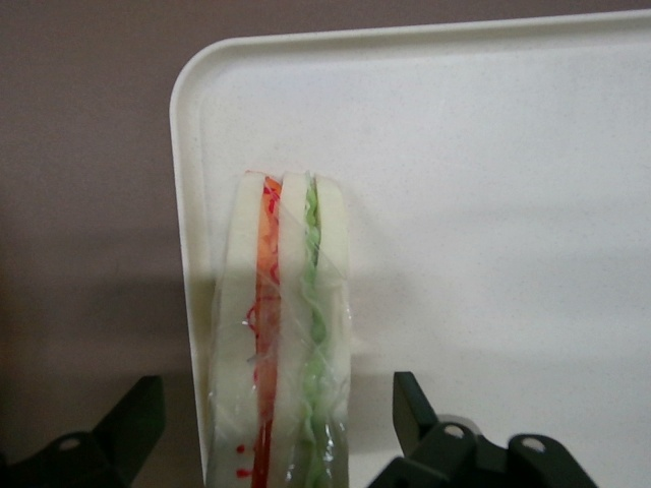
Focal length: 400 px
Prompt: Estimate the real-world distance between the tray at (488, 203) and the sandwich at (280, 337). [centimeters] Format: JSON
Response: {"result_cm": 12.0}

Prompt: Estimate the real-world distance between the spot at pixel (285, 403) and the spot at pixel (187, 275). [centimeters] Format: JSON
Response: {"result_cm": 8.3}

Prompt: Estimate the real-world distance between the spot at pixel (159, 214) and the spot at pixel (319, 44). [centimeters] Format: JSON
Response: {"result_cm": 11.7}

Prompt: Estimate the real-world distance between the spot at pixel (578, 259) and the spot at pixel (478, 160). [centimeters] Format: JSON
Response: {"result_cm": 7.1}

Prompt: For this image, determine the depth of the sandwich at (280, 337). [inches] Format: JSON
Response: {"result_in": 6.1}

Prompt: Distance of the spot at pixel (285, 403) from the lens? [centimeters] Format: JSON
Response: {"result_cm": 15.0}

